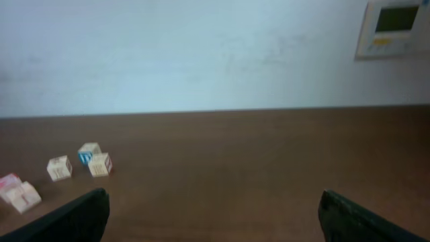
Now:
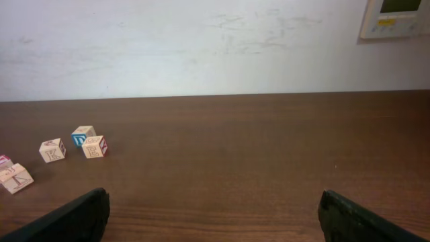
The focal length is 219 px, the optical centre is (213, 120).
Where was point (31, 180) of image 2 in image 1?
[39, 199]
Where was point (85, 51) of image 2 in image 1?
[91, 69]
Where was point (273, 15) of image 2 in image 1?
[272, 35]
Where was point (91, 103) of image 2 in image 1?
[96, 119]
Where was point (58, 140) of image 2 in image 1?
[65, 157]
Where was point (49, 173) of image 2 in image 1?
[56, 192]
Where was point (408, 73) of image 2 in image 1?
[405, 88]
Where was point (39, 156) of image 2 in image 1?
[47, 175]
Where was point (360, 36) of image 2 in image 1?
[357, 54]
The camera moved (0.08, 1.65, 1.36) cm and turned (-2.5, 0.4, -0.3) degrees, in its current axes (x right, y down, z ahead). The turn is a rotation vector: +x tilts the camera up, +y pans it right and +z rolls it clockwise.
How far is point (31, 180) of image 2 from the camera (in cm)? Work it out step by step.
Match in image 1: (39, 199)
Lens distortion: small
Without the rotation = (39, 199) rotated by (2.5, -0.4, 0.3) degrees = (39, 188)
Parallax in x = 39 - 31 = 8 px, too small to triangulate
Estimated depth ≈ 35.5 cm
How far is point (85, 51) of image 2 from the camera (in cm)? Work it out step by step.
Match in image 1: (91, 69)
Lens distortion: small
Without the rotation = (91, 69) rotated by (2.5, -0.4, 0.3) degrees = (88, 58)
Parallax in y = 58 - 51 = 7 px, too small to triangulate
Estimated depth ≈ 60.0 cm
